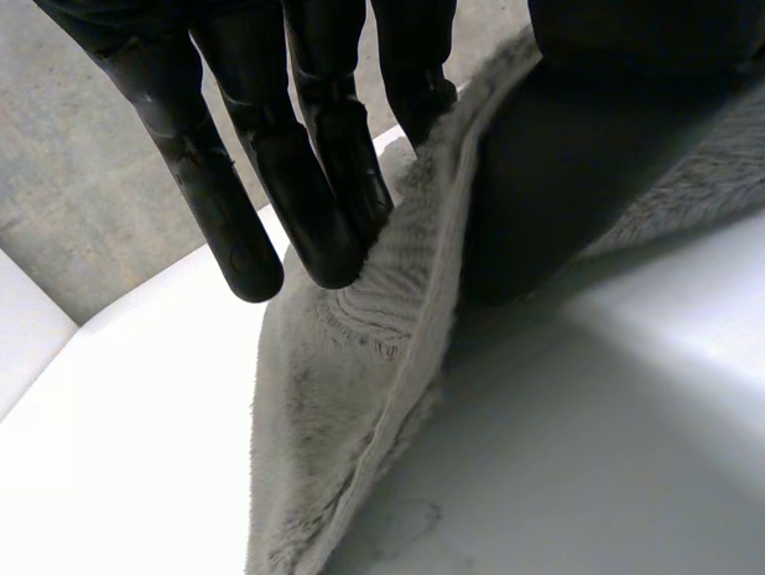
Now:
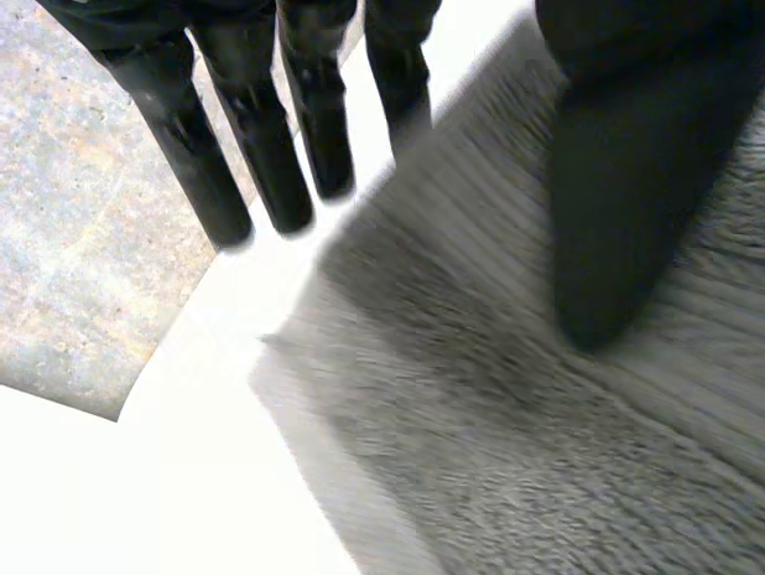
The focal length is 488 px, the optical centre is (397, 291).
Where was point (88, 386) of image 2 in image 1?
[73, 288]
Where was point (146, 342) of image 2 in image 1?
[138, 273]
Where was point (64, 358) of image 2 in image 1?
[66, 256]
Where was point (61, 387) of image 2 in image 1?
[51, 279]
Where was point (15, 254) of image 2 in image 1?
[72, 157]
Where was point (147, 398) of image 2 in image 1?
[116, 315]
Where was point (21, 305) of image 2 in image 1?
[55, 198]
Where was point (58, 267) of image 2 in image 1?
[100, 181]
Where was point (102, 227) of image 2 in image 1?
[149, 165]
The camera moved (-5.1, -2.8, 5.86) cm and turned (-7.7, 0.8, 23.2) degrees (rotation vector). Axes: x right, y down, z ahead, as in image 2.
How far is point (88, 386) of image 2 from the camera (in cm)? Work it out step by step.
Match in image 1: (73, 288)
Lens distortion: small
Without the rotation = (73, 288) rotated by (7.7, -0.8, -23.2) degrees = (78, 354)
Shift in y = 354 - 386 = -32 px
Pixels from centre = 354 - 291 = 63 px
Depth = (focal length * move down - pixels from centre * move ahead) / shift = (488 * (-2.8) - 63 * 5.86) / (-32) = (-1366.4 - 369.18) / (-32) = -1735.58 / (-32) = 54.2 cm
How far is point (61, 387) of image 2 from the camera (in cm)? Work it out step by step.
Match in image 1: (51, 279)
Lens distortion: small
Without the rotation = (51, 279) rotated by (7.7, -0.8, -23.2) degrees = (54, 354)
Shift in y = 354 - 387 = -33 px
Pixels from centre = 354 - 291 = 63 px
Depth = (focal length * move down - pixels from centre * move ahead) / shift = (488 * (-2.8) - 63 * 5.86) / (-33) = (-1366.4 - 369.18) / (-33) = -1735.58 / (-33) = 52.6 cm
